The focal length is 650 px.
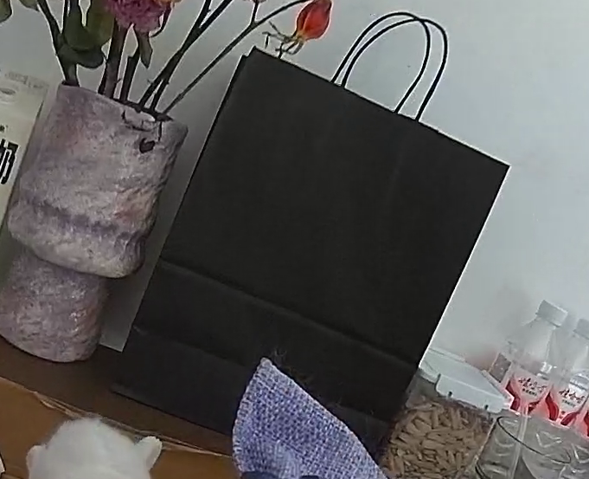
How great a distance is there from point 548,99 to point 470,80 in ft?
0.310

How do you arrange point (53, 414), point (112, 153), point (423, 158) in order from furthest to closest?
point (423, 158) → point (112, 153) → point (53, 414)

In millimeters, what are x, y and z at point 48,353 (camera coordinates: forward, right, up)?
(560, -227, -101)

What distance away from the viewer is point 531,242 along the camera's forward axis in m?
0.694

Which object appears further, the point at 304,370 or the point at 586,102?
the point at 586,102

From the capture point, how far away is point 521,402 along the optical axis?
0.653 m

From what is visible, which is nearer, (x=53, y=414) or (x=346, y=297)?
(x=53, y=414)

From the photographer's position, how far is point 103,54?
519mm

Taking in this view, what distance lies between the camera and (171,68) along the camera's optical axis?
0.513 meters

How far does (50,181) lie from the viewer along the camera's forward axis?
52.4 centimetres

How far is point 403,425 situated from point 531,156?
1.062ft

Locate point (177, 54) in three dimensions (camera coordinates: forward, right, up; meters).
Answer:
(0.509, -0.094, 0.153)

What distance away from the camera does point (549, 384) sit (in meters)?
0.677

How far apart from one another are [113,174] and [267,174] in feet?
0.429

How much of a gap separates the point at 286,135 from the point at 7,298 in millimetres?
296

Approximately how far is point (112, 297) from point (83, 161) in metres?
0.146

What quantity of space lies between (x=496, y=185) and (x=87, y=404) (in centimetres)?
40.4

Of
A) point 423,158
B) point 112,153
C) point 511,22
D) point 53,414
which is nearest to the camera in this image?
point 53,414

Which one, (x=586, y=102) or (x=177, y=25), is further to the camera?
(x=586, y=102)

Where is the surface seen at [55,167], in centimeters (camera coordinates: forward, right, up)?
(52.4, -20.2, 6.5)

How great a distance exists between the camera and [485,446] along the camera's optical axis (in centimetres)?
60.8

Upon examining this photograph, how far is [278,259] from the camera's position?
56.4 cm

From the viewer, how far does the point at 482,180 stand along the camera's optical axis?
21.98 inches
